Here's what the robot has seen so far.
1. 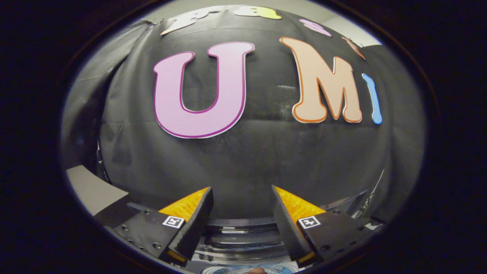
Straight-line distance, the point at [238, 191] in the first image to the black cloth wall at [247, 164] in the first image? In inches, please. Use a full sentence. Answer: distance from the point at [238, 191] in the first image to the black cloth wall at [247, 164] in the first image is roughly 3.7 inches
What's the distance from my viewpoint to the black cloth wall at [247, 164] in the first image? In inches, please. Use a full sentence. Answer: The range from the camera to the black cloth wall at [247, 164] in the first image is 11.3 inches.
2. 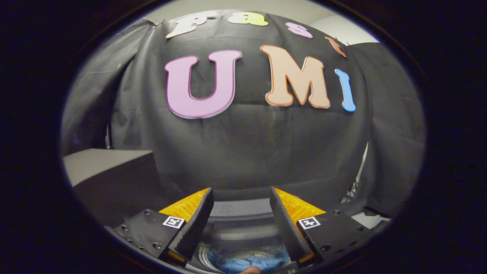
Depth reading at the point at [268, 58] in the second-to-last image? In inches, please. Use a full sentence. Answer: In camera coordinates, the point at [268, 58] in the second-to-last image has a depth of 9.6 inches.
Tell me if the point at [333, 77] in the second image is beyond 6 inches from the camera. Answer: Yes.
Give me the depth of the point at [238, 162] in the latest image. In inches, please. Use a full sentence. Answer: The distance from the camera to the point at [238, 162] in the latest image is 11.9 inches.
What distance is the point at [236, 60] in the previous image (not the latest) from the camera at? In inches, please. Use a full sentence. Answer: Looking through the camera, the point at [236, 60] in the previous image (not the latest) is about 9.5 inches away.
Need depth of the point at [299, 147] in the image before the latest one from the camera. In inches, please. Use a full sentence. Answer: From the look of it, the point at [299, 147] in the image before the latest one is 11.2 inches from the camera.
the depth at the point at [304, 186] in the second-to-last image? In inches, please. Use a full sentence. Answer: The point at [304, 186] in the second-to-last image lies at roughly 11.9 inches from the camera.
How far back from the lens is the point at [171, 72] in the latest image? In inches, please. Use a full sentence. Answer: The point at [171, 72] in the latest image sits 9.7 inches from the camera.
